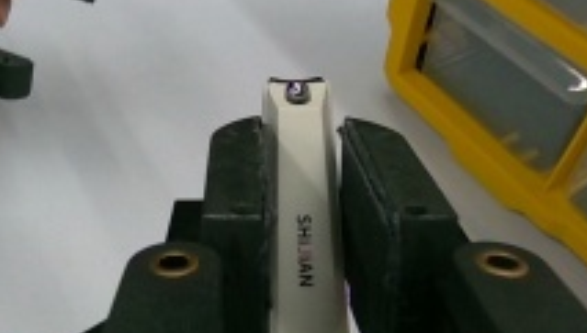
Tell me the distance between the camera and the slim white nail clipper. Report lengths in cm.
Around 8.8 cm
